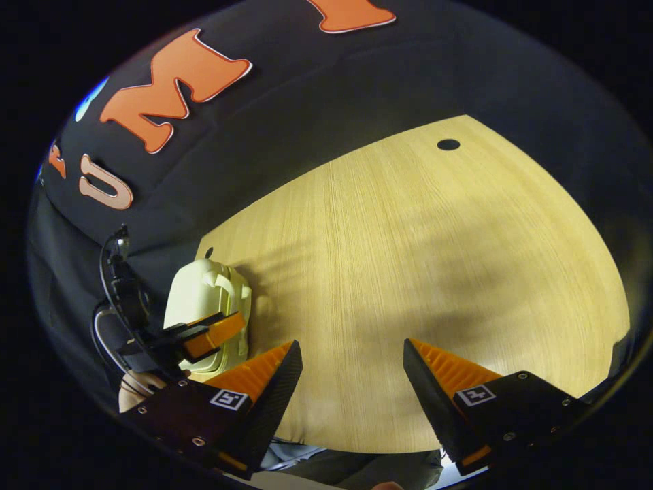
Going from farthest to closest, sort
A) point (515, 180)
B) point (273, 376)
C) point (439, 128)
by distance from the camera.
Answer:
point (439, 128)
point (515, 180)
point (273, 376)

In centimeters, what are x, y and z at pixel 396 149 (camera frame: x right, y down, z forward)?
(17.1, -27.5, 47.8)

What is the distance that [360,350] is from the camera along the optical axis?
0.31 meters

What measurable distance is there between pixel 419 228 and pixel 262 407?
1.207 ft

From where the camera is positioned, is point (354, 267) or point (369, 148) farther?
point (369, 148)

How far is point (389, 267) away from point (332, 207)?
0.719 feet

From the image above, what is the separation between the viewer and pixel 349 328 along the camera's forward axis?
0.34 metres

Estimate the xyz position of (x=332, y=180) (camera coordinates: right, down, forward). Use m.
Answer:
(0.015, -0.189, 0.540)

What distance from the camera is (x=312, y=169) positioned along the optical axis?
2.039 feet

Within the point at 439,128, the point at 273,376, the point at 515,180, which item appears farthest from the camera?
the point at 439,128

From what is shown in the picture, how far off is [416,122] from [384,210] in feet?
1.18

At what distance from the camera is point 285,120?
0.46 meters

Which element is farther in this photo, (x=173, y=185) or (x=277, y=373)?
(x=173, y=185)

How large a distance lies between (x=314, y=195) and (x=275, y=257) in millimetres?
203

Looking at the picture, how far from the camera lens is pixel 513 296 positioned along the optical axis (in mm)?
220

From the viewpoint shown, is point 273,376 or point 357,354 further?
point 357,354

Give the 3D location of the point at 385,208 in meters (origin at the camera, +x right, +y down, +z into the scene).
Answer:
(0.116, -0.083, 0.416)

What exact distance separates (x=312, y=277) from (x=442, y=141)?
47.5 cm

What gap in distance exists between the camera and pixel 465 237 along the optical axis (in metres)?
0.30

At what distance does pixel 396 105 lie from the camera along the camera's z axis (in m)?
0.45

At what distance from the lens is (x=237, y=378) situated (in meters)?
0.09

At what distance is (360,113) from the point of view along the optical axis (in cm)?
46.9

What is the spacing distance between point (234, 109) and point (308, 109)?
0.609 feet
